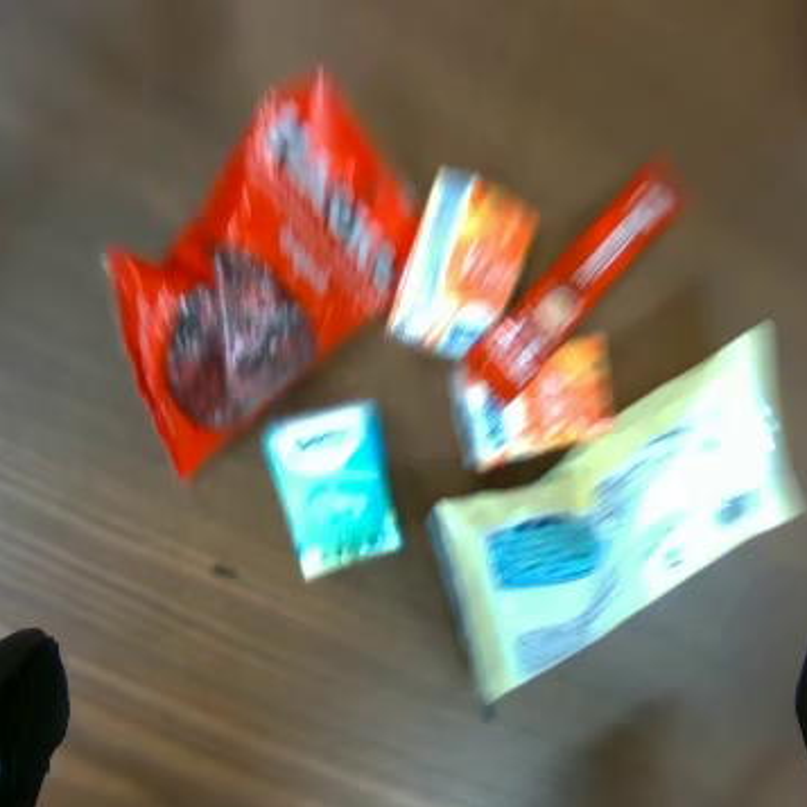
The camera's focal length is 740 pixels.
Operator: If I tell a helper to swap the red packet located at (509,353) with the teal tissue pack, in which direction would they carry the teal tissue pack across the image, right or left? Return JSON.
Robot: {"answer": "right"}
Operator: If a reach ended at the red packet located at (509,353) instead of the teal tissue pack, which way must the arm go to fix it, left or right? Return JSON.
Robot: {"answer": "left"}
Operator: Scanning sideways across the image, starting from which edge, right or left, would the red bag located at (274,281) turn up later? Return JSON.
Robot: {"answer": "right"}
